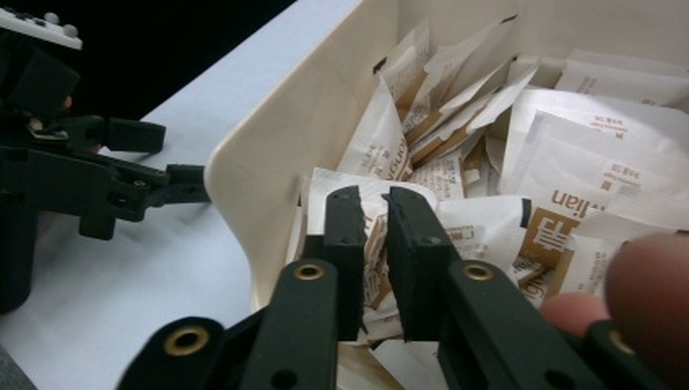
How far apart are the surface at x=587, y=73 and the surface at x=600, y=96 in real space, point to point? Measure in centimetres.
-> 1.0 cm
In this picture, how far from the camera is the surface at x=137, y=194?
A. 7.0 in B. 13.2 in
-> A
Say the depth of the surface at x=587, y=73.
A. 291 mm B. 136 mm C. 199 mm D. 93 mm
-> B
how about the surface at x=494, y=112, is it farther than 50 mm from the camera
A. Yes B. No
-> A
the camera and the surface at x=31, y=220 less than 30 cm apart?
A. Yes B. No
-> A
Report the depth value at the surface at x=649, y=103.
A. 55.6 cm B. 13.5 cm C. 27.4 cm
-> B
